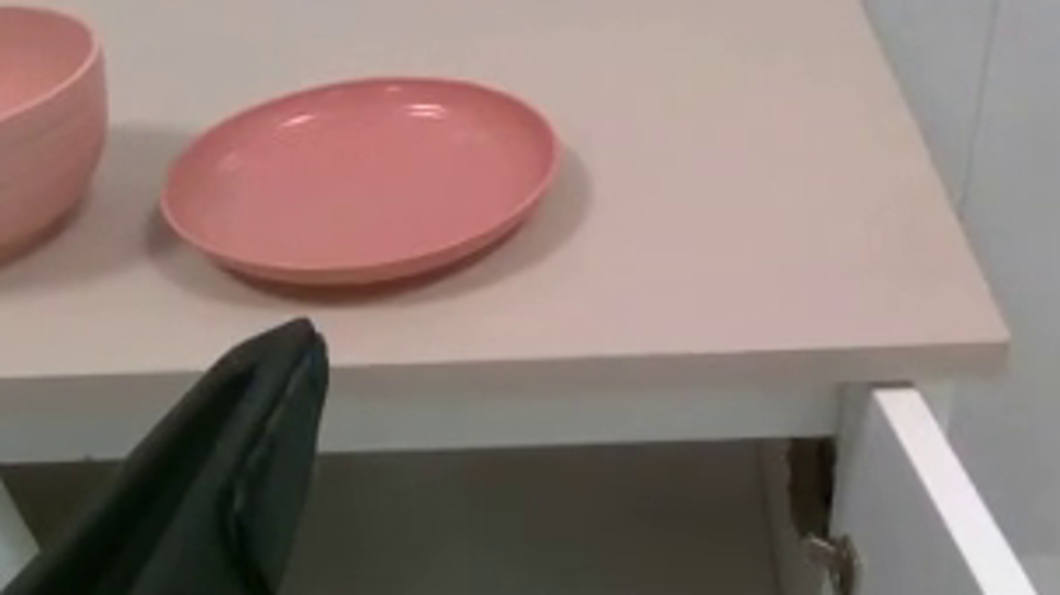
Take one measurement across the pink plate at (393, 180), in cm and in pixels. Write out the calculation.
Physical size ≈ 16.8 cm
Edges: (169, 180), (550, 180)
Apparent size = 550 - 169 = 381 px
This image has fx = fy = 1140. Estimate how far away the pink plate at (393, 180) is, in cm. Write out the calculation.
Depth = focal length · physical size / apparent size = 1140 · 16.8 / 381 = 50.3 cm
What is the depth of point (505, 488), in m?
0.863
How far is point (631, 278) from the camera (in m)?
0.464
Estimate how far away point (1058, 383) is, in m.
1.262
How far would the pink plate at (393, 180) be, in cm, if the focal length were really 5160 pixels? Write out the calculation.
Depth = focal length · physical size / apparent size = 5160 · 16.8 / 381 = 227.5 cm
